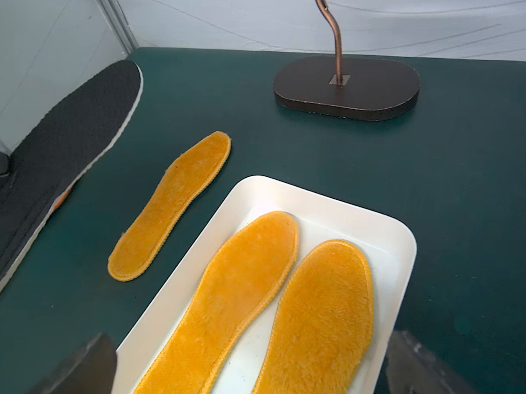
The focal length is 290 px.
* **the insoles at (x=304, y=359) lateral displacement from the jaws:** 47 millimetres to the right
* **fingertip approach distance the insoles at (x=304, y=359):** 96 millimetres
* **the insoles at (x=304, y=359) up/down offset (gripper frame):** 138 millimetres down
